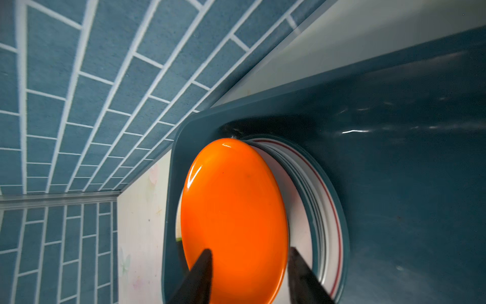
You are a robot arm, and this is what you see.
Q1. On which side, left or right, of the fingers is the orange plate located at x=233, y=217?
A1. left

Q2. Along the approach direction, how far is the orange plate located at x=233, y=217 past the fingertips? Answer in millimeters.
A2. 78 millimeters

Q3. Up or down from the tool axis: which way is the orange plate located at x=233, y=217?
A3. down

